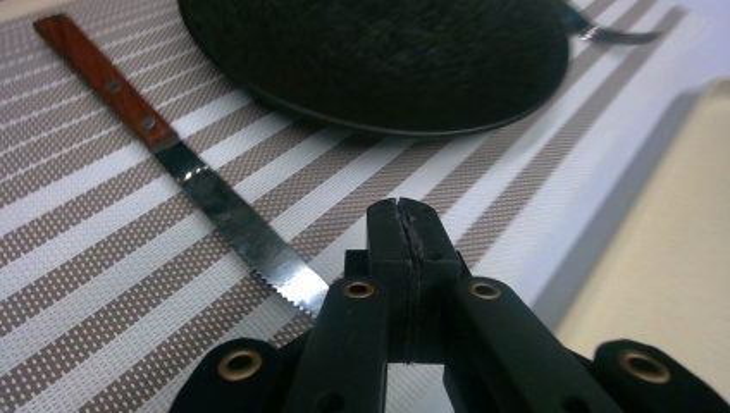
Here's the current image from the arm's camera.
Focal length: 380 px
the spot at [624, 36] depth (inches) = 9.9
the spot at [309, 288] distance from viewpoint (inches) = 5.2
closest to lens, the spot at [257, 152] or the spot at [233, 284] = spot at [233, 284]
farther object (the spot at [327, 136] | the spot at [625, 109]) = spot at [625, 109]
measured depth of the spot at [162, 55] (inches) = 7.3
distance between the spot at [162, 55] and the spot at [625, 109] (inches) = 10.0
